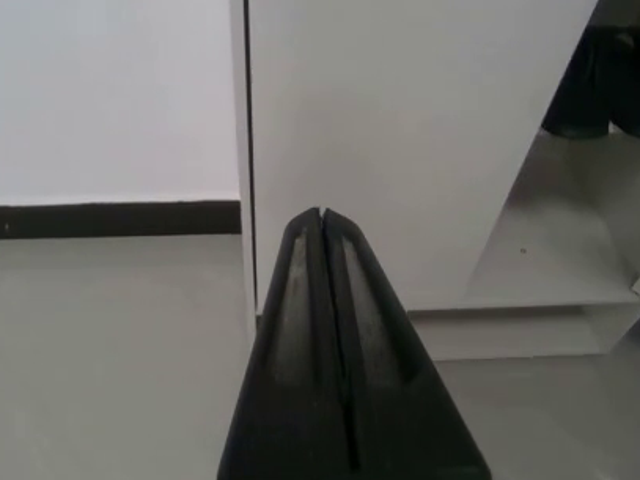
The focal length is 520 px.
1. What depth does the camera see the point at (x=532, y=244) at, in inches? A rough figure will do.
26 inches.
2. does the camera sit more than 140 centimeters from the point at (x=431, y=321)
No.
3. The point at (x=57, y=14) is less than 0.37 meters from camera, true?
No.
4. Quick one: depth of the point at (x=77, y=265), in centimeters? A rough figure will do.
70 centimeters.
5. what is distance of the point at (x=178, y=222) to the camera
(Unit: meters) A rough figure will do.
0.72 meters.
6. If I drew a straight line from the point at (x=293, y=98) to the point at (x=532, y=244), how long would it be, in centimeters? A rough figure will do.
42 centimeters.
